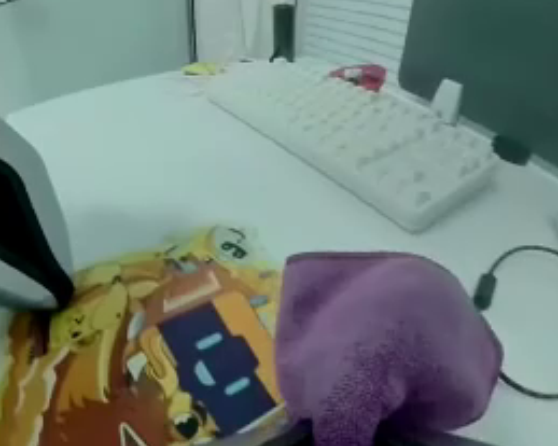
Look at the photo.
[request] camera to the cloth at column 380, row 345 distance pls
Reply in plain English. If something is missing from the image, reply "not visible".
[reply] Judging by eye, the cloth at column 380, row 345 is 4 inches from the camera.
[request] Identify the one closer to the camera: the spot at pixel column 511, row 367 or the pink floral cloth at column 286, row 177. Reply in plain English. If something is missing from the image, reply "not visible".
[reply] not visible
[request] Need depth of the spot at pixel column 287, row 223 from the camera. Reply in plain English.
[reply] The depth of the spot at pixel column 287, row 223 is 9 inches.
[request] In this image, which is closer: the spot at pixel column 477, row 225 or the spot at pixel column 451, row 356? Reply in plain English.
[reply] The nearer to the camera, of the spot at pixel column 477, row 225 and the spot at pixel column 451, row 356, is the spot at pixel column 451, row 356.
